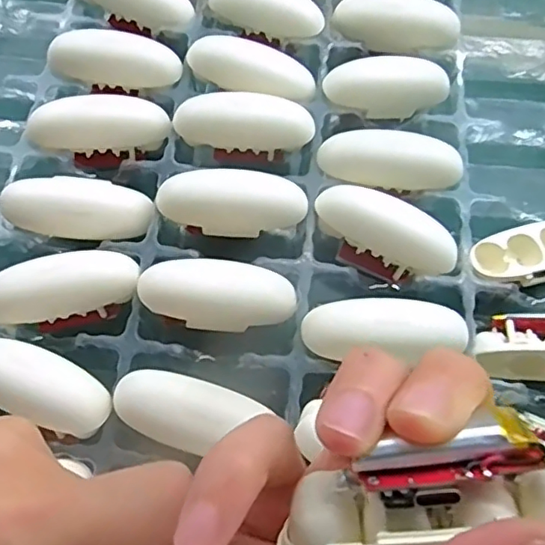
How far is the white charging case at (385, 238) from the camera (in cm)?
26.8
